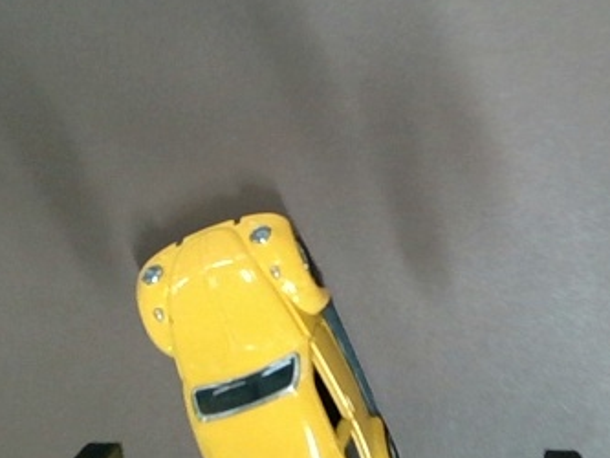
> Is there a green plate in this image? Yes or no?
No.
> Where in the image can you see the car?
(268,387)
